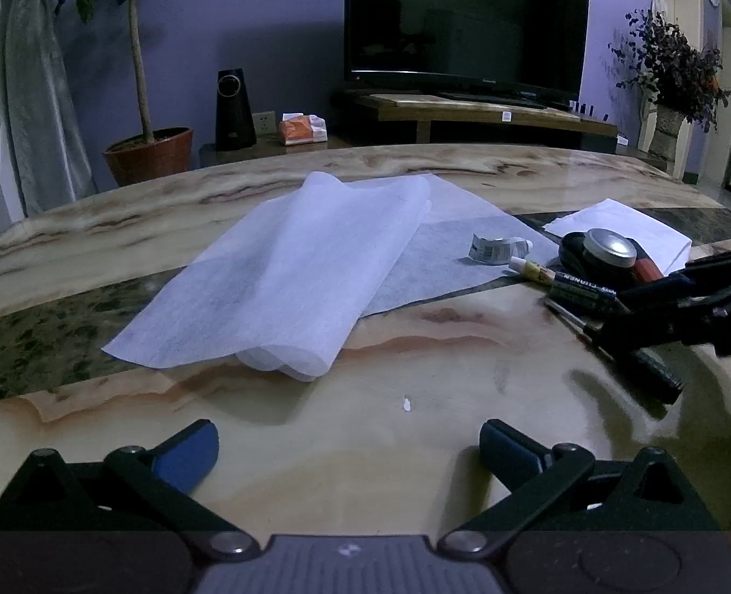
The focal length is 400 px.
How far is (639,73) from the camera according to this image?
1.67 meters

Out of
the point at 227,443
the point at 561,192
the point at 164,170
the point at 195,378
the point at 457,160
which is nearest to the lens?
the point at 227,443

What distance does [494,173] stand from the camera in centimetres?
47.3

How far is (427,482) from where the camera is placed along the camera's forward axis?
137mm

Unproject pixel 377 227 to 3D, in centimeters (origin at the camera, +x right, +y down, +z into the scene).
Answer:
(0.7, -4.2, 24.3)

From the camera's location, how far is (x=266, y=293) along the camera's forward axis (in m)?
0.21

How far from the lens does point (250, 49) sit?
1141 millimetres

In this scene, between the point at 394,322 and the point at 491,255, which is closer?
the point at 394,322

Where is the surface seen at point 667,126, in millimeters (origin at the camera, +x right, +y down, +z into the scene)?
(1689, -994, 1615)

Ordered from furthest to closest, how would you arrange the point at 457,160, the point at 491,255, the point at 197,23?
the point at 197,23
the point at 457,160
the point at 491,255

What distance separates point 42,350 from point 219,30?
1315mm

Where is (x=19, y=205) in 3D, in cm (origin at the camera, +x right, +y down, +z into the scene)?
(-91.1, -27.0, 74.4)

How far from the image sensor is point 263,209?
0.35 meters

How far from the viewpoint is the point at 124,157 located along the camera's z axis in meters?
0.80

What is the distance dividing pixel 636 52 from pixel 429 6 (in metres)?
1.50

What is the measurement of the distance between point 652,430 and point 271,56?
4.725ft

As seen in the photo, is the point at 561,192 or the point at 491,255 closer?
the point at 491,255

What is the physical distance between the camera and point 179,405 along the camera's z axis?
0.16m

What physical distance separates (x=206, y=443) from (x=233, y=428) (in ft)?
0.10

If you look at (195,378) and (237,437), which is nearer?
(237,437)

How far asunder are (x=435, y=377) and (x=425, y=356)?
1.5 centimetres

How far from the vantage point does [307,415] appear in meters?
0.16

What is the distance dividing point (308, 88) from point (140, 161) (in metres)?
0.70
